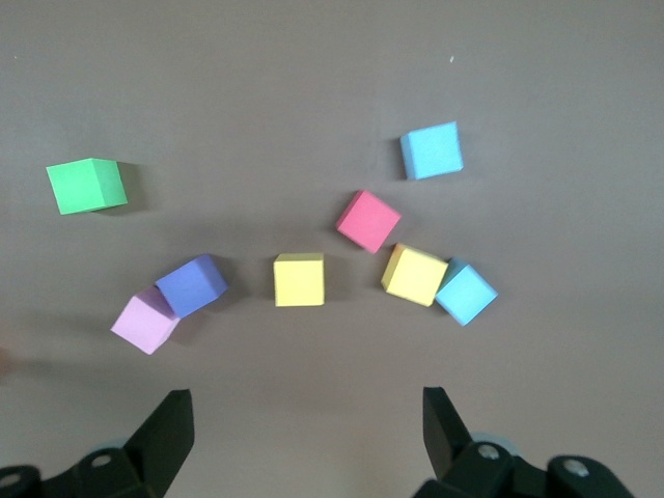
<question>Sweeping your gaze from the left side of the picture, which of the purple foam cube located at 197,282 or the pink block located at 367,220 would you notice earlier?
(A) the pink block
(B) the purple foam cube</question>
<answer>B</answer>
<question>Which way would you flick the purple foam cube located at 197,282, right or left from the camera's view, to shrink its gap to the pink block located at 367,220?
(A) left
(B) right</question>
<answer>B</answer>
